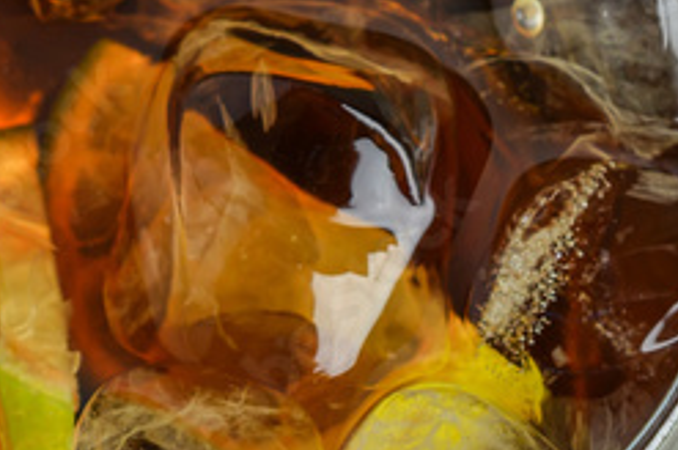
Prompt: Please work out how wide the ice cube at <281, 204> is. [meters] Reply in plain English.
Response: The width of the ice cube at <281, 204> is 0.029 m.

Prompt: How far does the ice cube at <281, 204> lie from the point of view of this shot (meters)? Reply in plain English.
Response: The distance between the lens and the ice cube at <281, 204> is 0.294 m.

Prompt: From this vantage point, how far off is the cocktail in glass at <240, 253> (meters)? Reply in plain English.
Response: The range from the camera to the cocktail in glass at <240, 253> is 0.293 m.

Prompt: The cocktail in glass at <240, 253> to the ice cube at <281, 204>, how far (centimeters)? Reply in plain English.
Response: From the cocktail in glass at <240, 253> to the ice cube at <281, 204> it is 0.5 cm.

